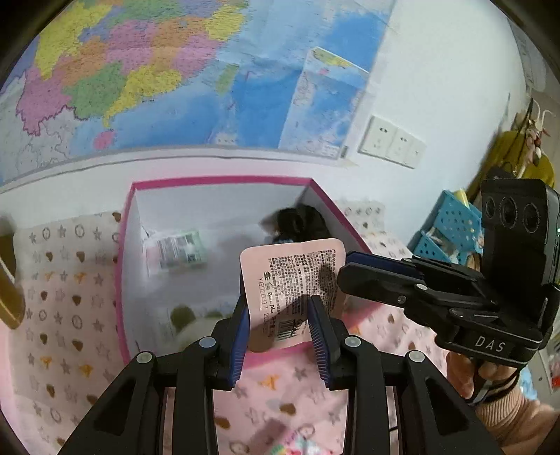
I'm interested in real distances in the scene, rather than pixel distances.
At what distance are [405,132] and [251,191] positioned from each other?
384 millimetres

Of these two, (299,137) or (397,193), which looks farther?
(397,193)

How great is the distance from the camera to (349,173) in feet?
1.417

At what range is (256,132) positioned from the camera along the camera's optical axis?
0.295 metres

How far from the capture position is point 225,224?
36.6 cm

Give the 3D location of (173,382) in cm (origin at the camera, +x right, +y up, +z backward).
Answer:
(-3.9, -5.0, -6.0)

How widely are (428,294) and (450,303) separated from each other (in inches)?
0.54

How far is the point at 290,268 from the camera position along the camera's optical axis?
0.120m

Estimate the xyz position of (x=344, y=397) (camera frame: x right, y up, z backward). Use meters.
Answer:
(0.082, -0.195, -0.221)

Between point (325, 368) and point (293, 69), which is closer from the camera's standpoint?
point (325, 368)

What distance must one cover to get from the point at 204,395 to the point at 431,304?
0.107m

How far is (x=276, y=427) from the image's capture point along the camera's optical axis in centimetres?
18.0

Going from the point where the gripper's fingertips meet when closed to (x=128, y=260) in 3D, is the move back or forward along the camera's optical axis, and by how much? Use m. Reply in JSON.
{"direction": "forward", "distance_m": 0.063}

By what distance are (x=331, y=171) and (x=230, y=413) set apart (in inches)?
17.21

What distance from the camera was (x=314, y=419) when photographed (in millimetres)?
194

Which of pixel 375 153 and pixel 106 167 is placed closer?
pixel 106 167

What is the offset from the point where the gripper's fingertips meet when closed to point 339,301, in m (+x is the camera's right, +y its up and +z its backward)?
(0.039, -0.002, -0.006)

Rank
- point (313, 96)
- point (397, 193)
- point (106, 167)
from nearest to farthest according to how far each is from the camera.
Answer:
point (106, 167) → point (313, 96) → point (397, 193)

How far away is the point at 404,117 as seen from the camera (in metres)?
0.362

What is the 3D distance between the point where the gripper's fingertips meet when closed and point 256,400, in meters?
0.161

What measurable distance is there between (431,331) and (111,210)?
0.616 meters

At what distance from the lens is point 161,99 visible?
0.200 metres

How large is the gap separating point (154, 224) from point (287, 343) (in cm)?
28.7

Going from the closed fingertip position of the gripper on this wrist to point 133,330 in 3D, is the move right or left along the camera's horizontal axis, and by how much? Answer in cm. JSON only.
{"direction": "left", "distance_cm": 13.8}

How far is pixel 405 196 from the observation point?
1.926 feet

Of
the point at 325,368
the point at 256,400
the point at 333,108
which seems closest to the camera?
the point at 325,368

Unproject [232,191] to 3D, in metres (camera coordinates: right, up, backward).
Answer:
(-0.075, 0.083, -0.320)
